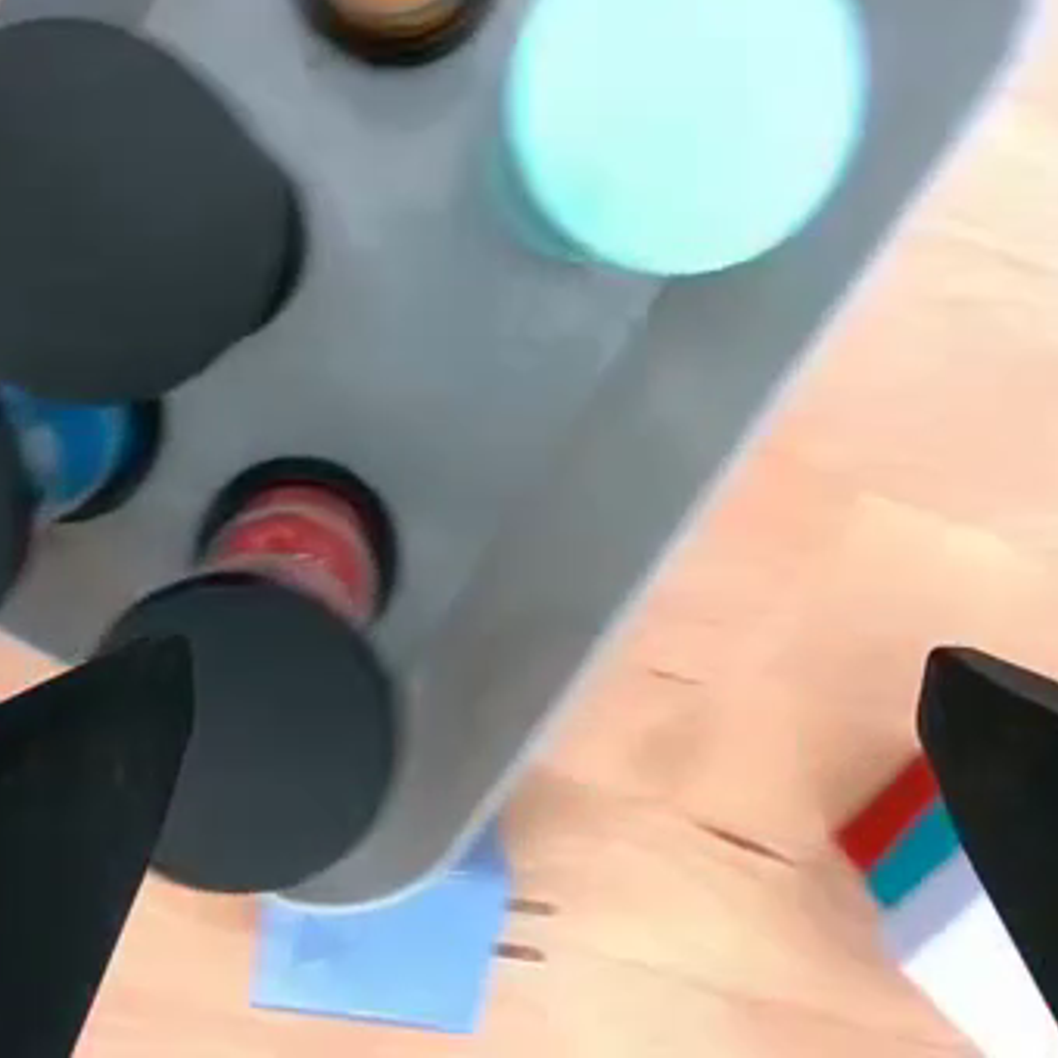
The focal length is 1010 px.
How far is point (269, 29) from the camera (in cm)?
21.2
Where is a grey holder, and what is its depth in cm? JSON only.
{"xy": [701, 406], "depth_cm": 17.8}
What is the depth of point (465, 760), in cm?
18.9
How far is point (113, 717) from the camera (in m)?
0.088
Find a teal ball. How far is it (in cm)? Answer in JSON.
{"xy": [679, 94], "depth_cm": 12.7}
